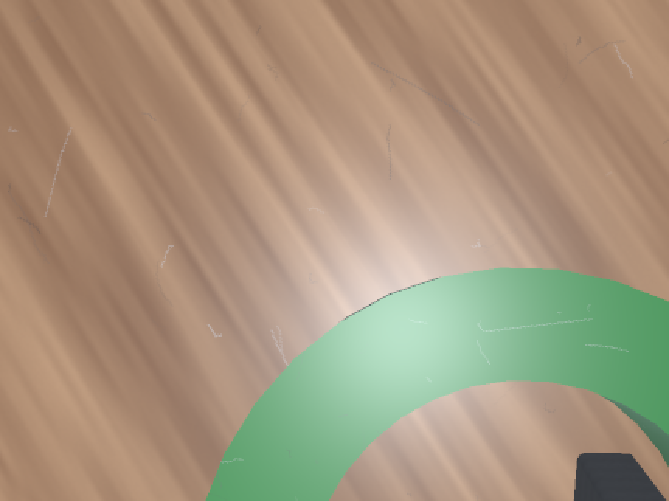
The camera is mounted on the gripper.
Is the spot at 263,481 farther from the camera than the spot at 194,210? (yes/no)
No
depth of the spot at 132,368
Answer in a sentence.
The spot at 132,368 sits about 15 cm away.
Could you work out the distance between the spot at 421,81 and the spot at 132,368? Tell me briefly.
Roughly 9 cm in a straight line.
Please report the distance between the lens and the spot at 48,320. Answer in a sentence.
The depth is 16 cm.
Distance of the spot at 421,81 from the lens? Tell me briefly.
About 15 cm.
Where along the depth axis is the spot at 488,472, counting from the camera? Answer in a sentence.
It's roughly 15 cm from the lens.
